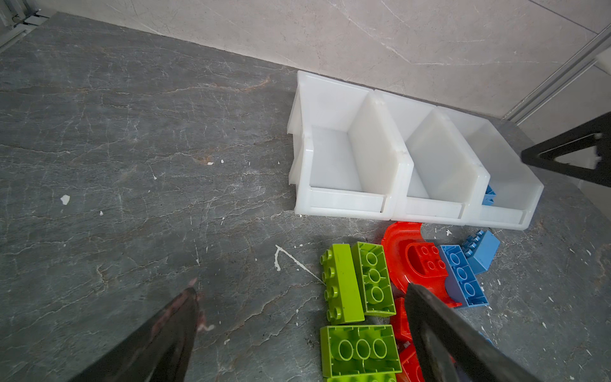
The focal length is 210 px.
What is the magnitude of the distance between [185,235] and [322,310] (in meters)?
0.15

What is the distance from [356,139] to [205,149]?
8.66 inches

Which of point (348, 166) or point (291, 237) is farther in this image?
point (348, 166)

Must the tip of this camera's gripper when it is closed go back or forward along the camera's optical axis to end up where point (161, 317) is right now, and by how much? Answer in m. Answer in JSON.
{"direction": "back", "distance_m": 0.022}

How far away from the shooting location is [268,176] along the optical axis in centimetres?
27.8

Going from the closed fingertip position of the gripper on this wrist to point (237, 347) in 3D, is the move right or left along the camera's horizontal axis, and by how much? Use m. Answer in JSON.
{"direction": "left", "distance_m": 0.055}

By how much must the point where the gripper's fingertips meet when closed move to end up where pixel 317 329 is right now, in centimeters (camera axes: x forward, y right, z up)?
(10.2, 1.2, -7.6)

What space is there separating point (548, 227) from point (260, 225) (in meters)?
0.53

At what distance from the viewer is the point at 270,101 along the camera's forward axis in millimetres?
368

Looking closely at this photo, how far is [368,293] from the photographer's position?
0.21 m

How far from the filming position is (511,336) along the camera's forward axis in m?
0.25

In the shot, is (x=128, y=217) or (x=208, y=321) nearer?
(x=208, y=321)

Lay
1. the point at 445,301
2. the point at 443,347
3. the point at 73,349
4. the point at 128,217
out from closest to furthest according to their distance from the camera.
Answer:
the point at 443,347, the point at 73,349, the point at 128,217, the point at 445,301

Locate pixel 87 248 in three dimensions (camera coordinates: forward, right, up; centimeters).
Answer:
(18.3, -18.7, -5.3)

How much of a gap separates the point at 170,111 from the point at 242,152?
0.11 m

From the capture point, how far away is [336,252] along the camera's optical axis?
21.1cm

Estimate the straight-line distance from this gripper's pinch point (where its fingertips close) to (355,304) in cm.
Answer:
11.3

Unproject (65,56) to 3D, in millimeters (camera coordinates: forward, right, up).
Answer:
(298, -335, 164)

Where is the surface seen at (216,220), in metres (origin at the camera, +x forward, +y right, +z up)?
(0.227, -0.094, -0.038)

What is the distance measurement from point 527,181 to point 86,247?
1.733 feet

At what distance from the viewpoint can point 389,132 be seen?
270mm

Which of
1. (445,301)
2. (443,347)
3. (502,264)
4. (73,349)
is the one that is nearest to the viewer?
(443,347)

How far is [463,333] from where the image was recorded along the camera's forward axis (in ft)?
0.21

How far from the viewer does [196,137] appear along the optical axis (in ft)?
0.92

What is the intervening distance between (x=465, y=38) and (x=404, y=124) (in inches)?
12.47

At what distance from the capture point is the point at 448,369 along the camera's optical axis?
3.06 inches

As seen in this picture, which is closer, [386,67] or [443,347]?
[443,347]
